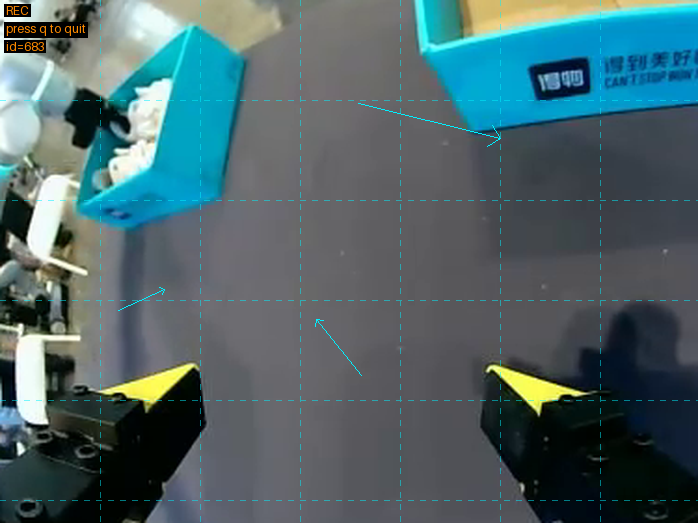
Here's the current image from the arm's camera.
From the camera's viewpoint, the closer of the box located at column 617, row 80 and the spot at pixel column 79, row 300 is the box located at column 617, row 80.
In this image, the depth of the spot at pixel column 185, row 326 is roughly 599 millimeters.
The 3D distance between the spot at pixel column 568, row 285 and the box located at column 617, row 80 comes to 195 millimeters.
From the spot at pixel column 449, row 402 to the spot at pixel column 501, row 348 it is 73 millimeters.
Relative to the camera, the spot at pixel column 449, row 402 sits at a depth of 357 millimeters.
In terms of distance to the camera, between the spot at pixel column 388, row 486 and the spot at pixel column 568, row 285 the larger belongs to the spot at pixel column 388, row 486.
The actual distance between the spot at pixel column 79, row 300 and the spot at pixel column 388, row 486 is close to 3415 millimeters.
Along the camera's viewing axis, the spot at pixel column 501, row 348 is 341 millimeters out.
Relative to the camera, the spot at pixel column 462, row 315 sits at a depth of 369 millimeters.
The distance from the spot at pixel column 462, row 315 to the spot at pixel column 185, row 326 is 447 millimeters.
